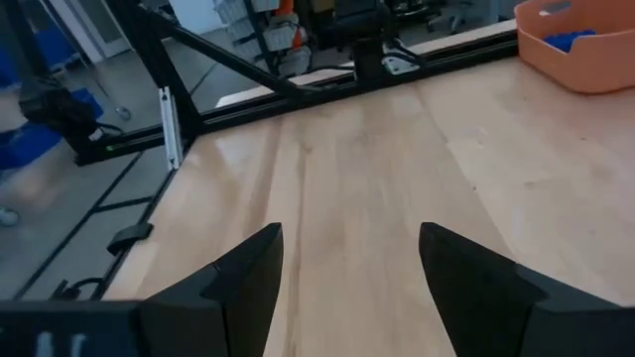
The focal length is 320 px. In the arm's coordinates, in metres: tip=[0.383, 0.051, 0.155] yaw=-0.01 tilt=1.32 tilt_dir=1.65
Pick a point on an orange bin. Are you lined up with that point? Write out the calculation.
Orange bin: pixel (593, 69)
Where the gripper would land, going straight down: below the picture
Error right in the picture ≈ 0.289 m
Error up in the picture ≈ 0.308 m
Picture right, in the arm's axes = (cos(yaw), sin(yaw)) = (cos(-0.01), sin(-0.01)) = (1.000, -0.010)
Picture up, in the arm's axes = (-sin(yaw), cos(yaw)) = (0.010, 1.000)
Move = error right × picture right + error up × picture up = 0.289 × (1.000, -0.010) + 0.308 × (0.010, 1.000) = (0.292, 0.305) m
New position = tip + move = (0.383, 0.051) + (0.292, 0.305) = (0.675, 0.356) m
Distance to move = √(0.292² + 0.305²) = 0.422 m
Lined up (within 0.02 m)? 0.422 ≥ 0.02, so no
